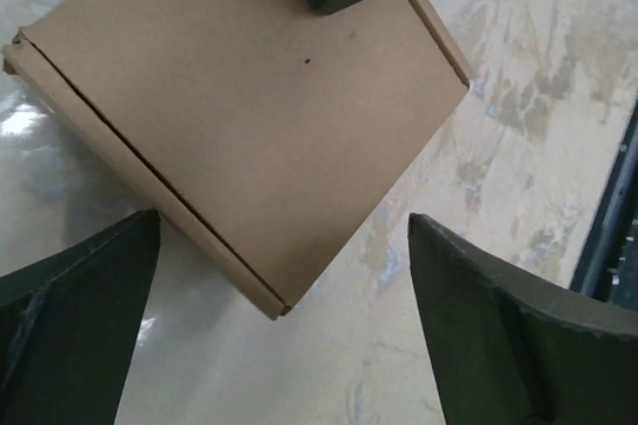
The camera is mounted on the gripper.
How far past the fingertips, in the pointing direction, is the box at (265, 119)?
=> 1.2 cm.
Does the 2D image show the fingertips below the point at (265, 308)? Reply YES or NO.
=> NO.
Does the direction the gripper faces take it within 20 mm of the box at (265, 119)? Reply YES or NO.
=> NO.
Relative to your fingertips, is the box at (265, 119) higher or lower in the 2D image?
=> Higher.
